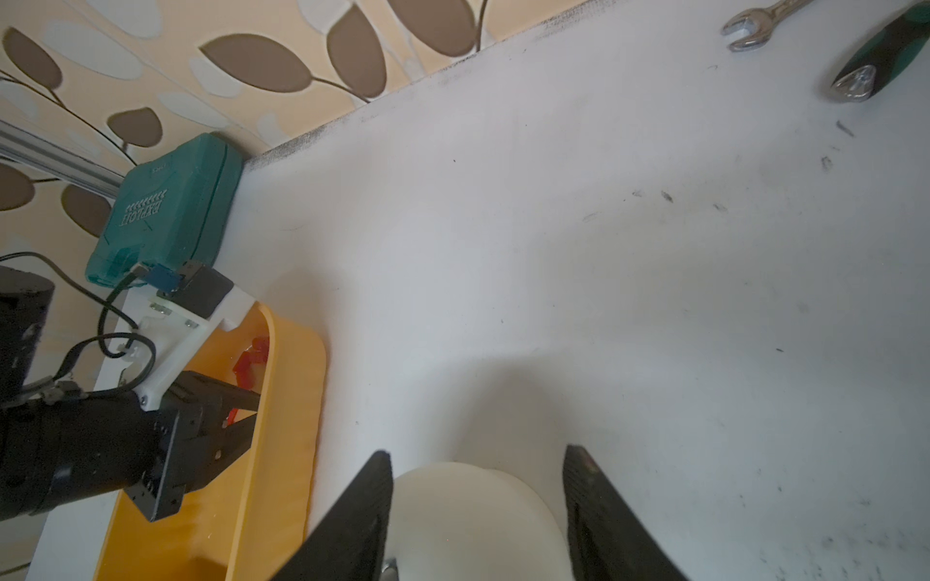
* **the yellow tray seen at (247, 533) left or right of hand:** left
* **remaining stroke from the fingertips to the yellow tray:** 6.0 centimeters
